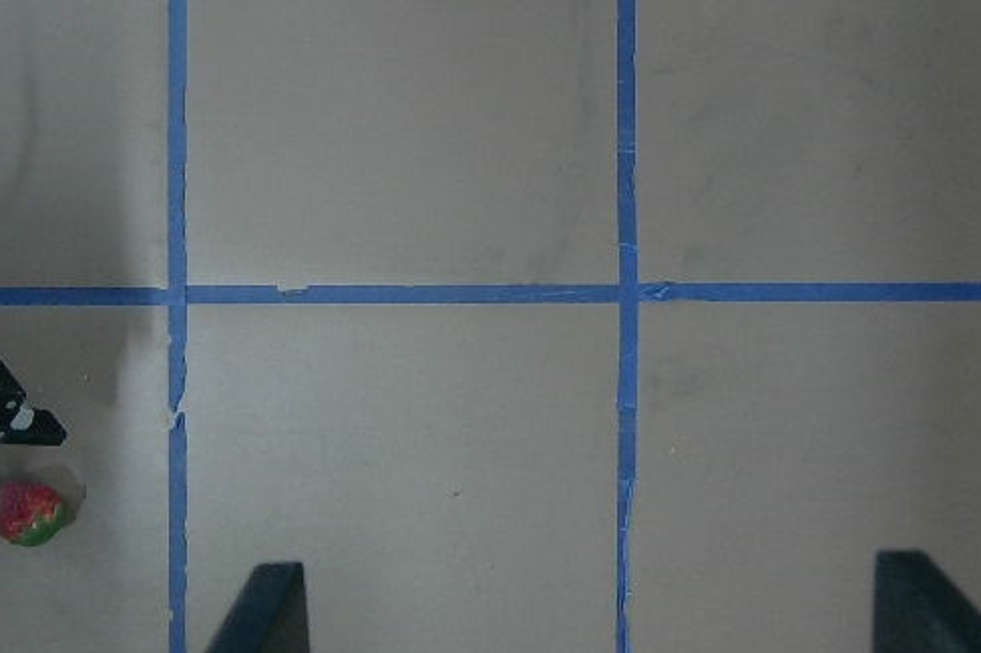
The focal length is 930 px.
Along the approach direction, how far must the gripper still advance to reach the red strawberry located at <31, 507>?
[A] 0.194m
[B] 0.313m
[B] 0.313m
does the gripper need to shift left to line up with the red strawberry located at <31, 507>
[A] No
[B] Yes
[B] Yes
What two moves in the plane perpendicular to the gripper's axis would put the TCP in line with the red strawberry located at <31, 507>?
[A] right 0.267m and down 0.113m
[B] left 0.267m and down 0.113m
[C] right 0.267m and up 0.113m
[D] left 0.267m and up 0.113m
[B] left 0.267m and down 0.113m
